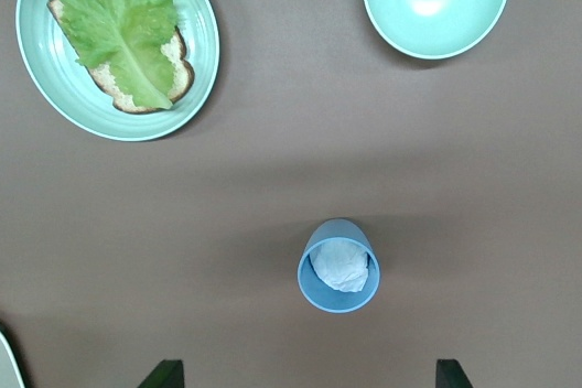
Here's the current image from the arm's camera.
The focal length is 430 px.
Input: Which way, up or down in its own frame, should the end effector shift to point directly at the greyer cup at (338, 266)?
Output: down
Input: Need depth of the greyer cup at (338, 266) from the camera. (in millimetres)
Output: 459
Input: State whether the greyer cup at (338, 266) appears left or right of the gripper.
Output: right
